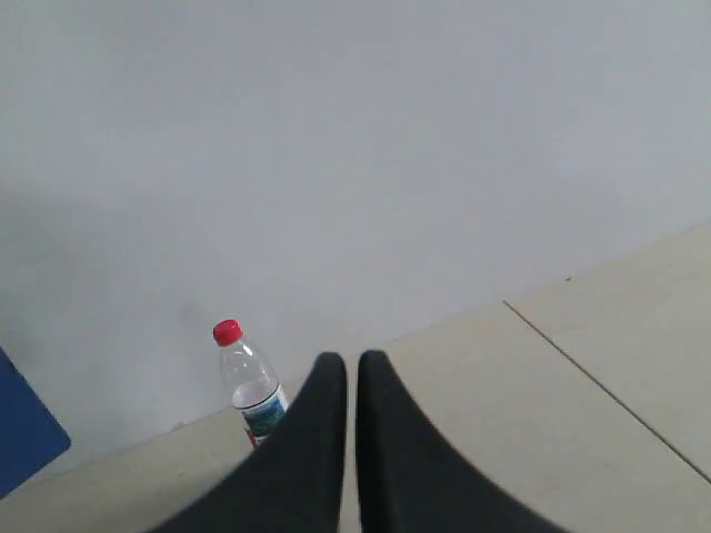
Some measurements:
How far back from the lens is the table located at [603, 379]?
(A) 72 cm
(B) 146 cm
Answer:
(A)
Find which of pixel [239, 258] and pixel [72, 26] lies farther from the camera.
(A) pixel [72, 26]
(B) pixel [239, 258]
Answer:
(B)
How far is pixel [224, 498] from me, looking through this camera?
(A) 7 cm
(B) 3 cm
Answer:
(A)
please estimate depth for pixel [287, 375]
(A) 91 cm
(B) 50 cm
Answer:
(A)
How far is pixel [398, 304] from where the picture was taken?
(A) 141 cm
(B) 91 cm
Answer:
(B)
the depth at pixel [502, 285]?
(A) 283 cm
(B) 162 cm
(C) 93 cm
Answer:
(C)
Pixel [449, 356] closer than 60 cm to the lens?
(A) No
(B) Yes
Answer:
(A)
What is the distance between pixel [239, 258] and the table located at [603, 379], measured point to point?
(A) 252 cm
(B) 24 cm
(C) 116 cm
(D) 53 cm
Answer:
(D)
